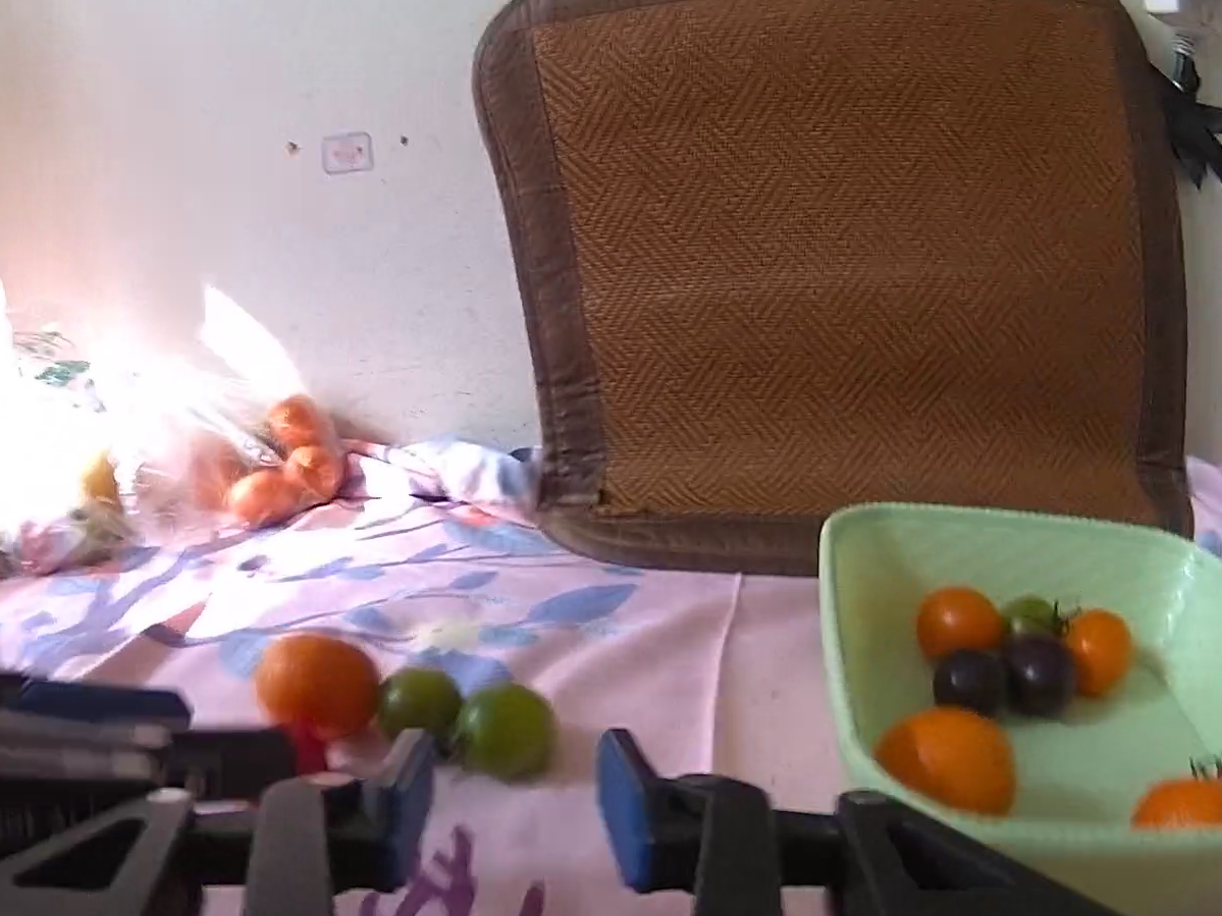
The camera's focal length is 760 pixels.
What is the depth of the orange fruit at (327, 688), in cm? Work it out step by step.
Real size ~ 4.0 cm
Edges: (260, 663), (377, 707)
Size in pixels = sqrt((377 - 260)**2 + (707 - 663)**2) = 125 px
Distance from the camera = focal length * real size / size in pixels = 760 * 4.0 / 125 = 24.3 cm
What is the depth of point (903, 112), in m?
0.29
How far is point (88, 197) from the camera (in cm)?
46.6
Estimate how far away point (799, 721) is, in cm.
23.2
